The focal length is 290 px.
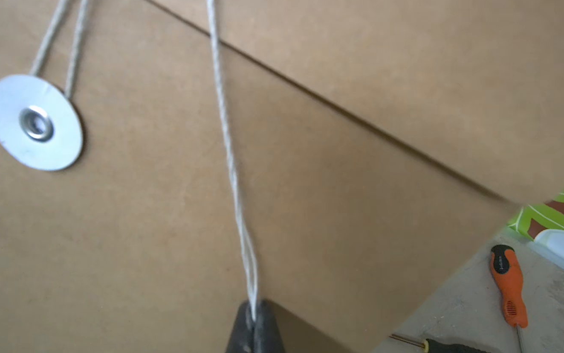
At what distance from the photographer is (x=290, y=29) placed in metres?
0.057

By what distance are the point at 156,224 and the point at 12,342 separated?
0.092 m

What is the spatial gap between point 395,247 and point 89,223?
0.291ft

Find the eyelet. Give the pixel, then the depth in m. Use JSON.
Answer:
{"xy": [36, 124], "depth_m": 0.070}

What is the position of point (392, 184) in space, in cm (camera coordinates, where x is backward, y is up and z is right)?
(-7.0, -0.1, 2.5)

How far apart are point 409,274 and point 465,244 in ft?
0.050

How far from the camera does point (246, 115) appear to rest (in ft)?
0.216

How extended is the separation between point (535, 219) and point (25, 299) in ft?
2.249

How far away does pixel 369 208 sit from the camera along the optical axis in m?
0.073

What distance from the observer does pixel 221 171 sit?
7.3cm

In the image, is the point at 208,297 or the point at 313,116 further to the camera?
the point at 208,297

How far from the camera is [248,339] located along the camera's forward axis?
8.0cm

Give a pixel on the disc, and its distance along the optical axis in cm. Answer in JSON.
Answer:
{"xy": [60, 147], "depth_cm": 7.2}

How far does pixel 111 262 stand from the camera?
0.294 ft

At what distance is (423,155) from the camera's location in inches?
2.61

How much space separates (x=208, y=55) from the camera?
0.061 m

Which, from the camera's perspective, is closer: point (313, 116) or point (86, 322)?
point (313, 116)

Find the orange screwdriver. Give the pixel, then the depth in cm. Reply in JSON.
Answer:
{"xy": [507, 285], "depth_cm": 44.9}

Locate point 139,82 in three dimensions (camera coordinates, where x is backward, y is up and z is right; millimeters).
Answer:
(-64, 21, -35)
